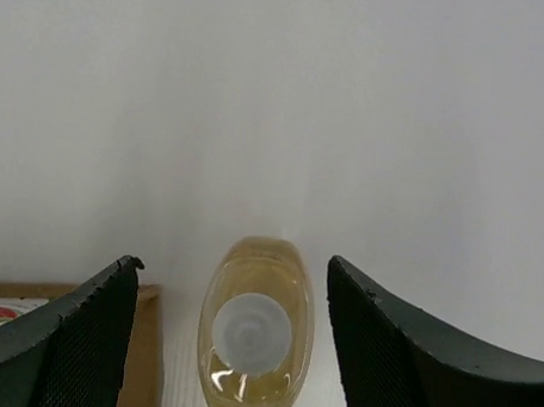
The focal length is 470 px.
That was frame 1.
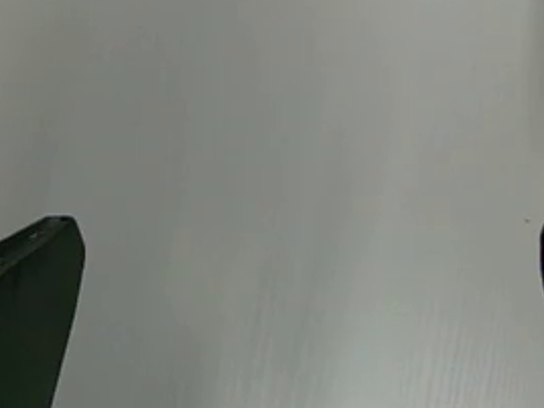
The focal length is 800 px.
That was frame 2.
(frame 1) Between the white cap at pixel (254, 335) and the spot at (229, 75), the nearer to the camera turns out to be the white cap at pixel (254, 335).
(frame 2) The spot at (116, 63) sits 384 mm from the camera.
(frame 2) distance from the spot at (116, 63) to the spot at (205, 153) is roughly 61 mm
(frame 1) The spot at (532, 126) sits 388 mm from the camera.
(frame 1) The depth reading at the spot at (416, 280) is 359 mm.
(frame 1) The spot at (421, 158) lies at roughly 382 mm from the camera.
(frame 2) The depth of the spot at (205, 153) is 386 mm.
